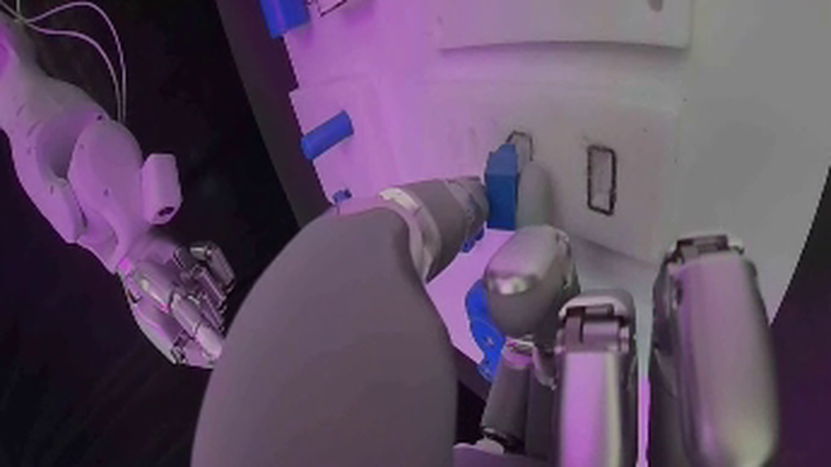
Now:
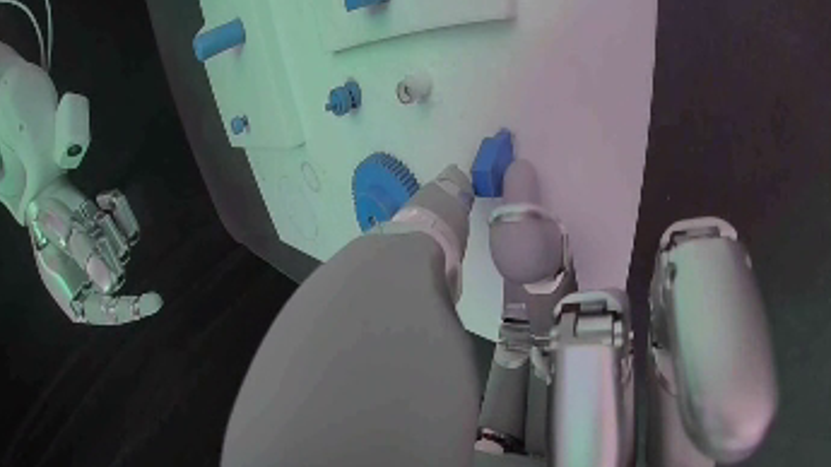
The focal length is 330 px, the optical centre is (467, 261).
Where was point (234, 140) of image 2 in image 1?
[329, 194]
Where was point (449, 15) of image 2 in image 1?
[596, 235]
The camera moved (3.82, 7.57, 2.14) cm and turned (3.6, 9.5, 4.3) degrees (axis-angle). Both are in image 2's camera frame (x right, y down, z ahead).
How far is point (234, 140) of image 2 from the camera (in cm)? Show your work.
In image 1: (329, 194)
Lens distortion: too large to triangulate
Estimated depth ≈ 28.1 cm
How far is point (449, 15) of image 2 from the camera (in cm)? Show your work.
In image 1: (596, 235)
Lens distortion: too large to triangulate
Estimated depth ≈ 11.8 cm
